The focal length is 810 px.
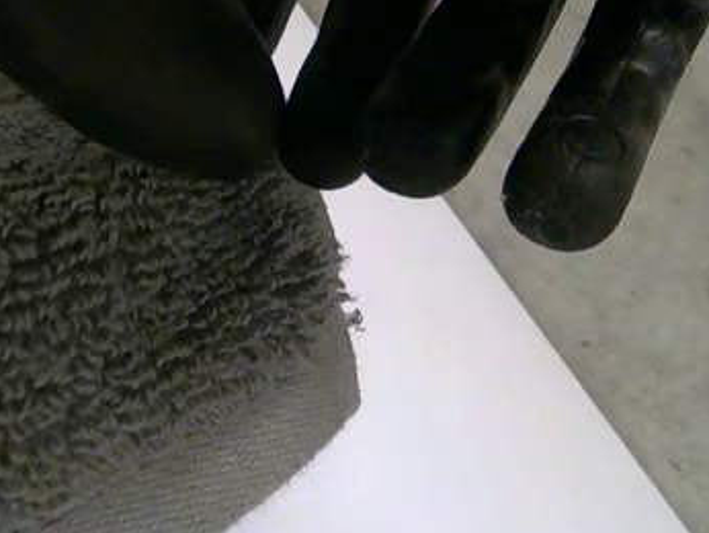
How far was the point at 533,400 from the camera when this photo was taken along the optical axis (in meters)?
0.47

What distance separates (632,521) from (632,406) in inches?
3.23

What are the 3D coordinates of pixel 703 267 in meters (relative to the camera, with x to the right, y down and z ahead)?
(0.209, 0.000, 0.495)

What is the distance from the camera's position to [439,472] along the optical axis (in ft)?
1.14

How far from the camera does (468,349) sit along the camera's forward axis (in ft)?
1.44

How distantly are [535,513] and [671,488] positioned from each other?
18.4cm

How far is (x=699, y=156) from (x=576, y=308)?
0.12m

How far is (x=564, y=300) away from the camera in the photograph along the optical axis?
1.747ft

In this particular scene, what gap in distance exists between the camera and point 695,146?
1.581 ft

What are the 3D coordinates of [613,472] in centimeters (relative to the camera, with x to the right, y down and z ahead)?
(15.5, 12.4, 49.5)

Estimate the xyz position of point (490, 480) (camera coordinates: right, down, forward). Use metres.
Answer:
(0.062, 0.098, 0.376)

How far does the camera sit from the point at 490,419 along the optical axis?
0.41m

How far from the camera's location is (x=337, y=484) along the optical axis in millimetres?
292

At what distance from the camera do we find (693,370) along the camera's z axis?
0.51 metres

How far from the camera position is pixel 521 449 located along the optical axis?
0.42m
